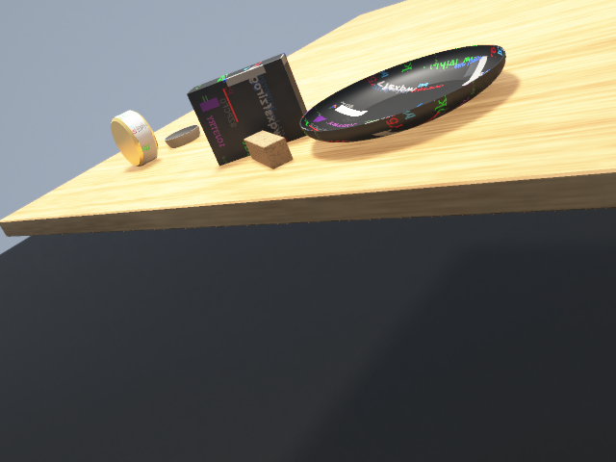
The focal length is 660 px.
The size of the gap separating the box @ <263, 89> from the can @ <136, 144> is 184 mm.
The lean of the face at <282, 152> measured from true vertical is 0°.
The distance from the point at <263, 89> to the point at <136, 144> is 290 mm.
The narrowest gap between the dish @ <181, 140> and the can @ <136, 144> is 31 mm.
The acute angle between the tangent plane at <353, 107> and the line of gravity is 67°.
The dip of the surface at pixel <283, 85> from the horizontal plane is 90°.
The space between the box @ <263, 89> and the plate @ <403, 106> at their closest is 15 mm.
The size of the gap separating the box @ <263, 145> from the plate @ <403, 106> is 21 mm.
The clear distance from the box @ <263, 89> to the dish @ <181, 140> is 206 mm.
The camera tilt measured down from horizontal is 21°.
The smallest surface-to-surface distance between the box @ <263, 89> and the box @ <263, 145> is 10 mm.
